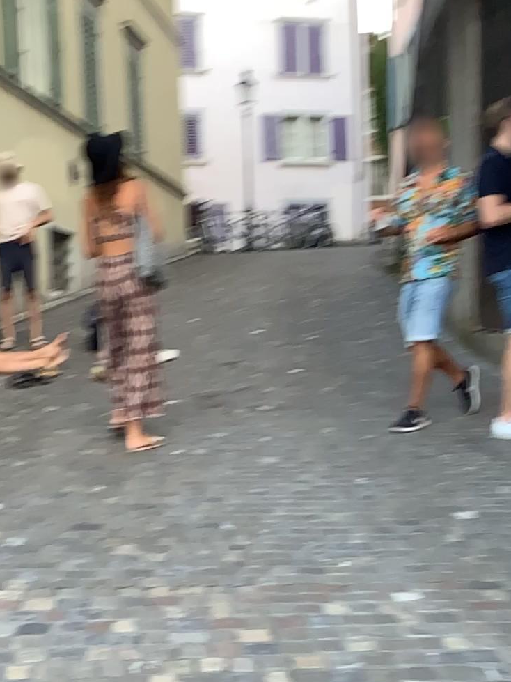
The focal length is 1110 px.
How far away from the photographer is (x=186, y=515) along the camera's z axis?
4.72 metres

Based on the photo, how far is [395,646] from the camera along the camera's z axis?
3316 millimetres

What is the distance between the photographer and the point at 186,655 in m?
3.25

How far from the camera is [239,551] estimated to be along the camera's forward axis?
4.24 meters

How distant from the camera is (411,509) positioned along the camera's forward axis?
4.80 metres
